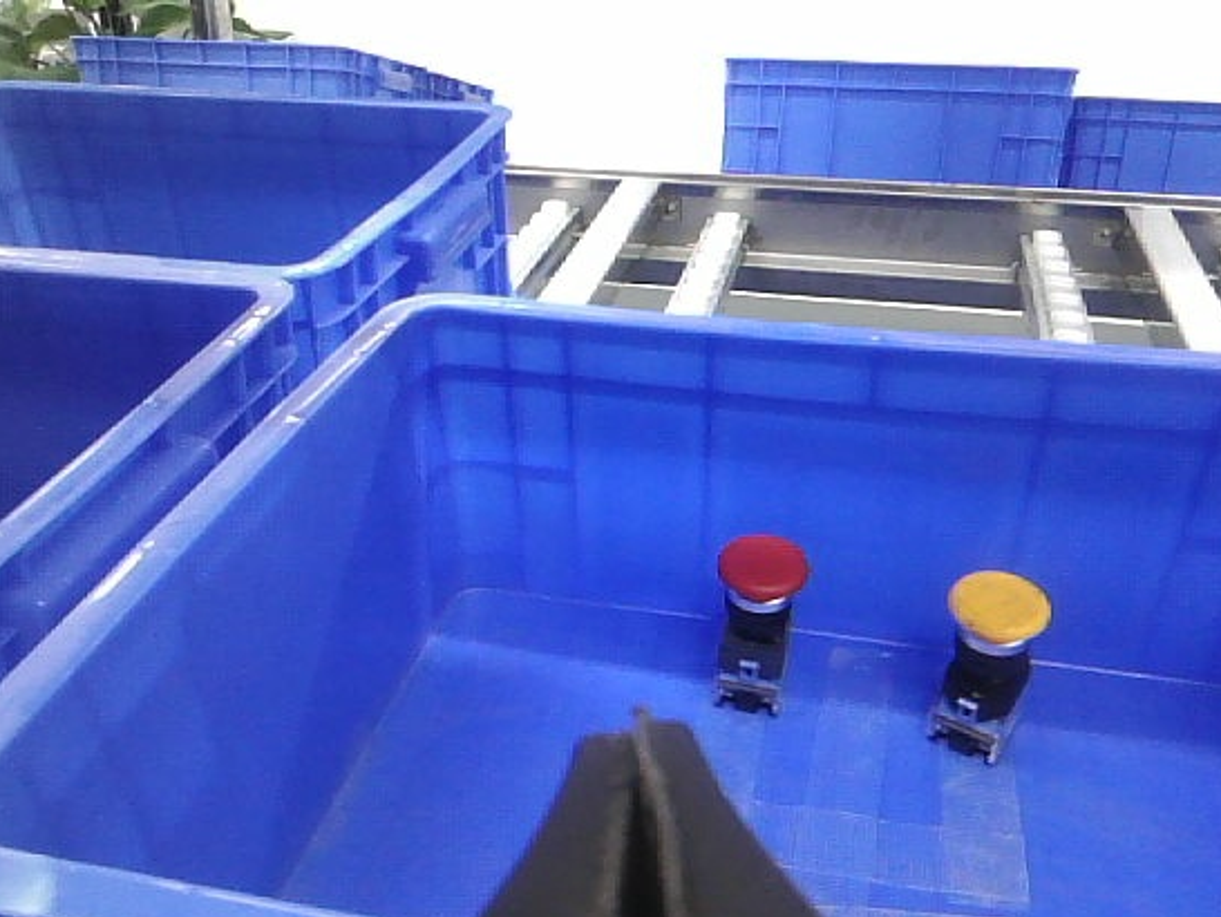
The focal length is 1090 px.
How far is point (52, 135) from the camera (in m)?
0.821
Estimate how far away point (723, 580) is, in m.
0.444
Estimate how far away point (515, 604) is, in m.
0.541
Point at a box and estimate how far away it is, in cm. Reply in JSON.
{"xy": [578, 448], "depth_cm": 49.3}
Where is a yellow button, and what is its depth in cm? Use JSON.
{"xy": [1000, 607], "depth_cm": 42.4}
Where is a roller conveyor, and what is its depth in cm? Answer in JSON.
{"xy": [891, 247], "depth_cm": 114.0}
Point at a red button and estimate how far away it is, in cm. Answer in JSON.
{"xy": [763, 571], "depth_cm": 44.5}
